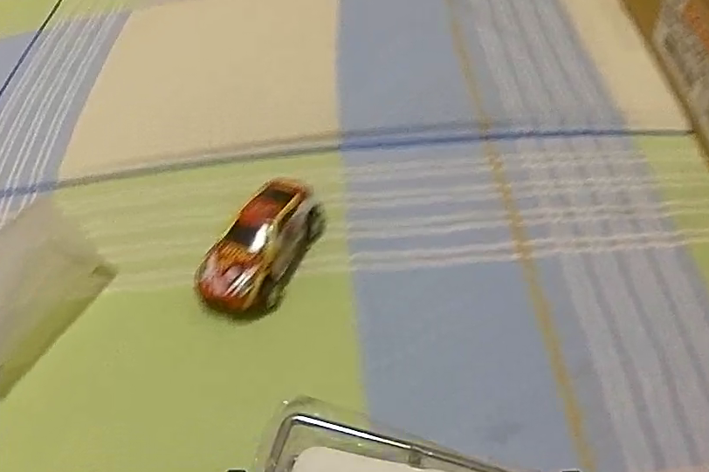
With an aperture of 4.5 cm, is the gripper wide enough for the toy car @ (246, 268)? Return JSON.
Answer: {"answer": true}
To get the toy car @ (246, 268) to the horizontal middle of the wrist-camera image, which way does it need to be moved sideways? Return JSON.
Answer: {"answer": "right"}
